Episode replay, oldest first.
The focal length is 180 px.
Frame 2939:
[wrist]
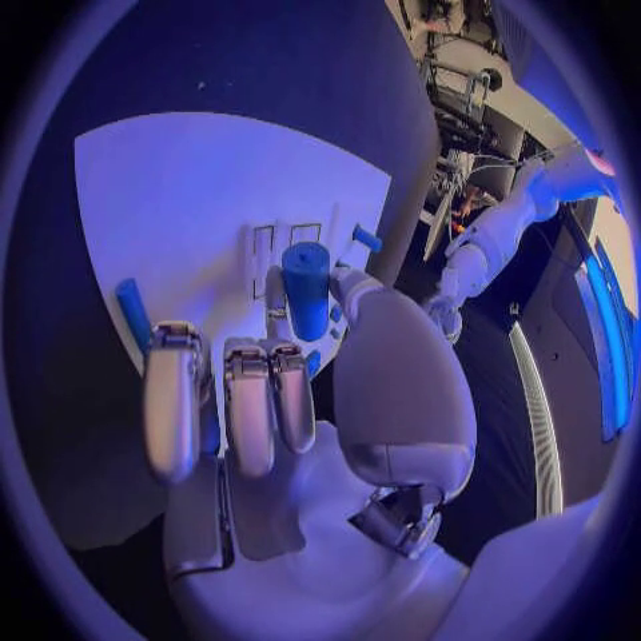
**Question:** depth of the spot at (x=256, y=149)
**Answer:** Approx. 10.4 centimetres

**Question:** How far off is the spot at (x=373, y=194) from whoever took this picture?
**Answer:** Approx. 25.6 centimetres

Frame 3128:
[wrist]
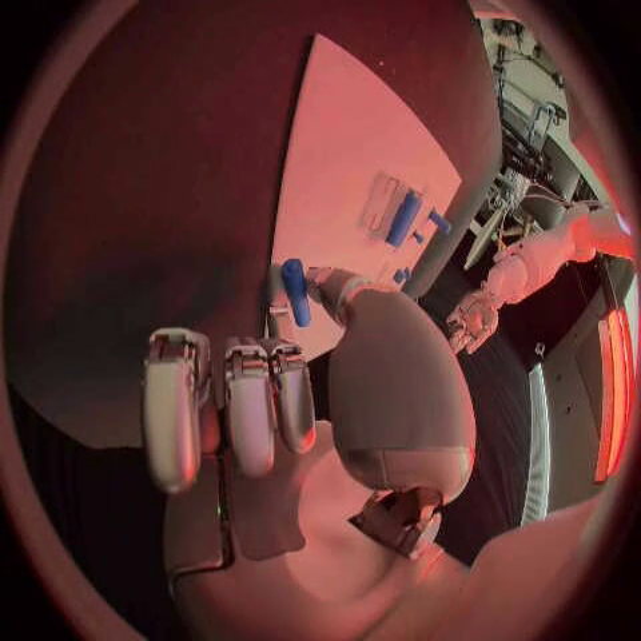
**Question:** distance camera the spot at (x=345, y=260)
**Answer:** Approx. 23.0 centimetres

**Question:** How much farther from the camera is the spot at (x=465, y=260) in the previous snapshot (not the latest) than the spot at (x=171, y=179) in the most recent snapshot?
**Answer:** 22.4 centimetres

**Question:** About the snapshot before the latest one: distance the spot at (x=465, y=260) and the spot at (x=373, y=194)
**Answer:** Approx. 23.9 centimetres

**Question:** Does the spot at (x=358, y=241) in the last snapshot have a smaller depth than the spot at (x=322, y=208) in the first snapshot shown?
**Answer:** No

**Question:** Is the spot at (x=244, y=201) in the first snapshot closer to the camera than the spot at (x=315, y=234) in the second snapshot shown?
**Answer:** Yes

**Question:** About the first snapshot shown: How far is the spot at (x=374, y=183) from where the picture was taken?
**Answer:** Approx. 24.5 centimetres

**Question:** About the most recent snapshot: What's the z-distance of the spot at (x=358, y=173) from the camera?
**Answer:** Approx. 14.9 centimetres

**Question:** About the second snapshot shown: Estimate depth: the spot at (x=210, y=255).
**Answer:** Approx. 12.3 centimetres

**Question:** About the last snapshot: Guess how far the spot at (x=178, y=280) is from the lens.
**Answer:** Approx. 11.7 centimetres

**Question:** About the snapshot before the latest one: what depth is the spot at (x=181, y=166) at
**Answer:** Approx. 7.4 centimetres

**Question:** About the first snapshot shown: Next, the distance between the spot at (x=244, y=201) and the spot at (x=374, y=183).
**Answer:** Approx. 21.6 centimetres

